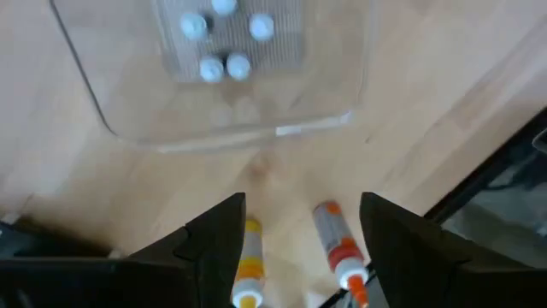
If a robot mixed up left and right and fetched what it thought was the left one of the red-orange bottle at x=338, y=251 and the yellow-orange bottle at x=249, y=267 in this image, which would it bring, the yellow-orange bottle at x=249, y=267 or the red-orange bottle at x=338, y=251? the red-orange bottle
Of the two ends of the x-interval covering the yellow-orange bottle at x=249, y=267 and the red-orange bottle at x=338, y=251, which, left or right, is set by the yellow-orange bottle at x=249, y=267? left
